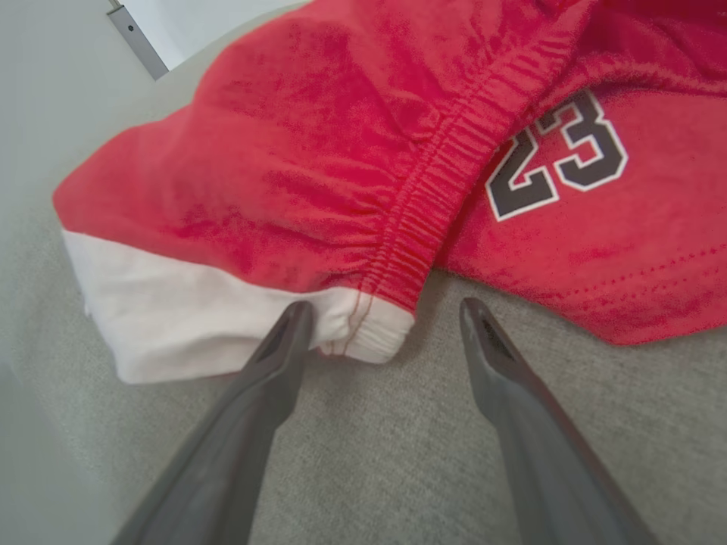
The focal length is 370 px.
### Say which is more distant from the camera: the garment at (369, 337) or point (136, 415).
Point (136, 415).

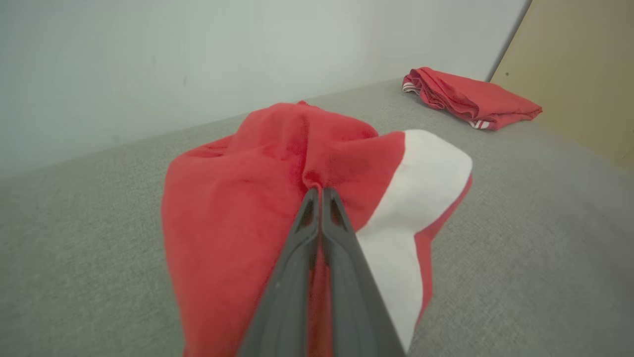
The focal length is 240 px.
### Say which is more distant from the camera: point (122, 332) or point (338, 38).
Point (338, 38).

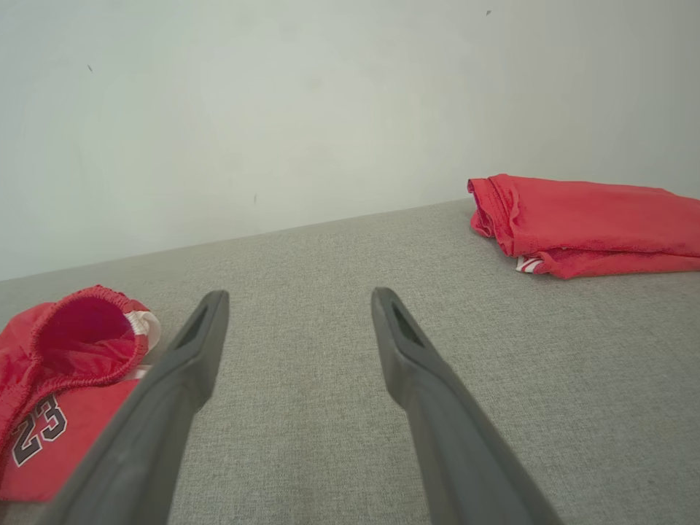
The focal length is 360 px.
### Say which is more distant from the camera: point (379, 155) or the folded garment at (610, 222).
Point (379, 155).

